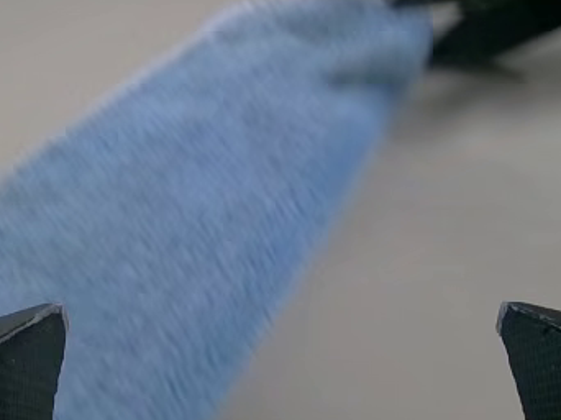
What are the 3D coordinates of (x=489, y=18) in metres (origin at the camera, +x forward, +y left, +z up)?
(0.278, -0.084, 0.077)

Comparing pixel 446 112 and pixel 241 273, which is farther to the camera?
pixel 446 112

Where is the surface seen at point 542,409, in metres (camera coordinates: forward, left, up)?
(0.092, -0.037, -0.028)

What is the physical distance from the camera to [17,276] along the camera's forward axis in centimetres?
18.5

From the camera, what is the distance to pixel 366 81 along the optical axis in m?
0.263

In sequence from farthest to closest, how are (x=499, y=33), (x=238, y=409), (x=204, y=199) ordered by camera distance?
(x=499, y=33), (x=204, y=199), (x=238, y=409)

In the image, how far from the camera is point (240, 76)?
0.265m

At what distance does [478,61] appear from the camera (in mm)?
282

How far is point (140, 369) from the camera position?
6.30 inches

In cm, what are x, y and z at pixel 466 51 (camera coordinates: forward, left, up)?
(28.1, -7.6, 6.5)

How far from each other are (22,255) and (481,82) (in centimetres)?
18.8

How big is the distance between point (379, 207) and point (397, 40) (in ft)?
0.312

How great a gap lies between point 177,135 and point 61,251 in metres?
0.066

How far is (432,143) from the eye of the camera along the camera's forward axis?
241 mm

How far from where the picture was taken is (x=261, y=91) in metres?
0.257

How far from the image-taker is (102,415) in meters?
0.150

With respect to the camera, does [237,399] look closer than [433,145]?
Yes

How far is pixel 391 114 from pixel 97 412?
0.523 ft

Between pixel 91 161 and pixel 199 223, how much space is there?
0.175 feet

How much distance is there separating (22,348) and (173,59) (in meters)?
0.219

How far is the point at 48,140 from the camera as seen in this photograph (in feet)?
0.802

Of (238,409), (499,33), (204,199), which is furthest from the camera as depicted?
(499,33)

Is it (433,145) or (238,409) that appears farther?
(433,145)
